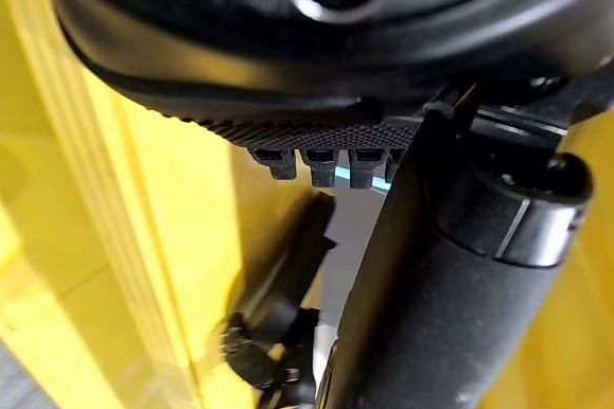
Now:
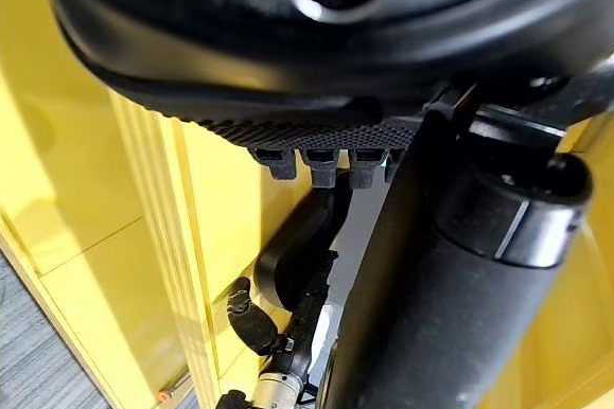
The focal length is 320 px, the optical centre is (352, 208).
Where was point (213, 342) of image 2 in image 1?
[199, 390]
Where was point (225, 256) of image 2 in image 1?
[204, 297]
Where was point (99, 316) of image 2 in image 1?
[80, 364]
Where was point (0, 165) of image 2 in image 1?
out of view
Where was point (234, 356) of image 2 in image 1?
[224, 399]
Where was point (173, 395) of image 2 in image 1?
out of view
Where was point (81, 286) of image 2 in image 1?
[58, 335]
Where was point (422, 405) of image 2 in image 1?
on the gripper
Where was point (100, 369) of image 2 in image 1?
out of view
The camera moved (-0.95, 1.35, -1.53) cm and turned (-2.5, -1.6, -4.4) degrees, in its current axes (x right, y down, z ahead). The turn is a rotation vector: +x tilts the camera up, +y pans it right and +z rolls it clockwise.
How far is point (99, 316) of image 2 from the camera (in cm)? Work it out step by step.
Same point in image 1: (80, 364)
Lens distortion: small
Corrected for the turn = (80, 364) rotated by (2.5, 1.6, 4.4) degrees = (90, 324)
Shift in x = 90 - 99 = -9 px, too small to triangulate
Depth by eye: about 66.6 cm
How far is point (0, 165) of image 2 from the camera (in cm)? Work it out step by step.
Same point in image 1: out of view, so can't triangulate
Depth by eye: about 43.7 cm
